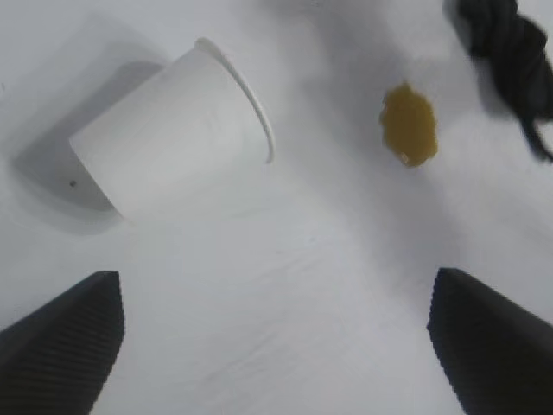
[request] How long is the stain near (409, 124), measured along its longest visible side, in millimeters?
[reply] 55 mm
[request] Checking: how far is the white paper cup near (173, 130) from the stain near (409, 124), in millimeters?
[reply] 168 mm
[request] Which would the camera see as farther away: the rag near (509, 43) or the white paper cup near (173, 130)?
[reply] The rag
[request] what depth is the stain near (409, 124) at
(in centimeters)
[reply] 28.9 cm
